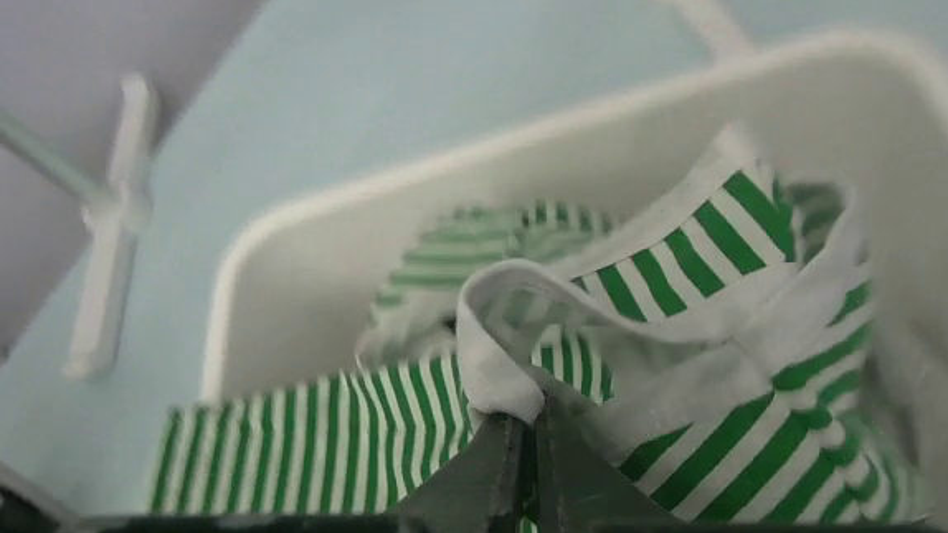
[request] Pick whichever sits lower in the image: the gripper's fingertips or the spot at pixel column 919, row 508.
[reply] the spot at pixel column 919, row 508
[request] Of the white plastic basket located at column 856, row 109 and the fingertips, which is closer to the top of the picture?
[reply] the white plastic basket located at column 856, row 109
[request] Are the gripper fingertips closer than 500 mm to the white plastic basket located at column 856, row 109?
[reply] yes
